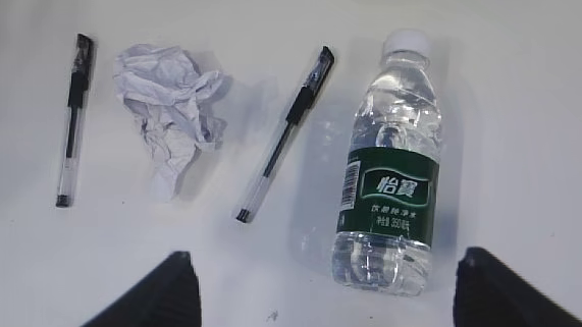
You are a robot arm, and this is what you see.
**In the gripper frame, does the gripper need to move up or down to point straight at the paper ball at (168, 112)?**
down

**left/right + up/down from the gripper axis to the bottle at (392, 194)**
right by 4.4 centimeters and down by 6.8 centimeters

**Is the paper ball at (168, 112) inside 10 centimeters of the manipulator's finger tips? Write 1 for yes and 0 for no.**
0

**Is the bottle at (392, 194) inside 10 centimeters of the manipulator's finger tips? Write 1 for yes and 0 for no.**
0

